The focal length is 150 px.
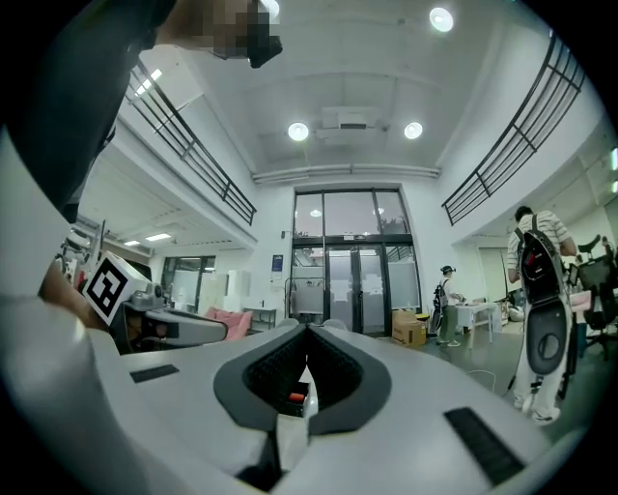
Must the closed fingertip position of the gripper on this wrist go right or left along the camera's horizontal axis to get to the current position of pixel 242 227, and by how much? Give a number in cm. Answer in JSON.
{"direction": "left", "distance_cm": 163.7}

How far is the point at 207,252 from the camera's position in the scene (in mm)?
4334

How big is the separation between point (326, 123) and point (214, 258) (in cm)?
535.5

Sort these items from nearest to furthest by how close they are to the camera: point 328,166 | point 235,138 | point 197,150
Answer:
point 197,150, point 235,138, point 328,166

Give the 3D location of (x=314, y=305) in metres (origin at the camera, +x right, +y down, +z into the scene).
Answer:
(0.155, 1.433, 3.773)

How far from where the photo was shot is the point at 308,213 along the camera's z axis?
4594 mm

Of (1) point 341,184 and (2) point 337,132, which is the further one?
(1) point 341,184

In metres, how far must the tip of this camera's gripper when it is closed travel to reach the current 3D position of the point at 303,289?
3.937

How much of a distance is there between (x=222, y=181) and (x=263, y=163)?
245.7 cm

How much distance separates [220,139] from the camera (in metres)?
2.786

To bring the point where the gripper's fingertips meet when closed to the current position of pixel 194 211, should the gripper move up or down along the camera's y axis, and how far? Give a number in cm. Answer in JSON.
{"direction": "up", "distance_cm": 78.6}

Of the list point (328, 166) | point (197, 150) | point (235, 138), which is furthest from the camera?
point (328, 166)

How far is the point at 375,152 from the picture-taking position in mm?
4246

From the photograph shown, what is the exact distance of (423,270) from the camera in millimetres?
3348

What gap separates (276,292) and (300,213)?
2.567m

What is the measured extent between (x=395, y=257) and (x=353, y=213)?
6.062 ft

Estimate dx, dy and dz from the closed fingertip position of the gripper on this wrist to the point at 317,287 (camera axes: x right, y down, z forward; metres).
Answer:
(0.243, 0.903, 3.787)

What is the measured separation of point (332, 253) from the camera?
4.096 meters

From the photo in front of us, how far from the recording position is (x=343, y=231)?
13.969 feet

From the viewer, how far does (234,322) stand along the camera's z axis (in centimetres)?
158.4

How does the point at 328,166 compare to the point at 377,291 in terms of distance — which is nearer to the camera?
the point at 377,291

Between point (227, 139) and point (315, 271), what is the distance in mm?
4374

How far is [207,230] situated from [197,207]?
60.00 inches

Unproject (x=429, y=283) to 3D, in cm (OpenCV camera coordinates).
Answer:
(323.3, 83.7, 321.2)

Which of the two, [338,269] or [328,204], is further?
[328,204]

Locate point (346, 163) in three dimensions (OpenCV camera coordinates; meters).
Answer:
(1.267, -2.983, 4.390)

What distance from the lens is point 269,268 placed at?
3921mm
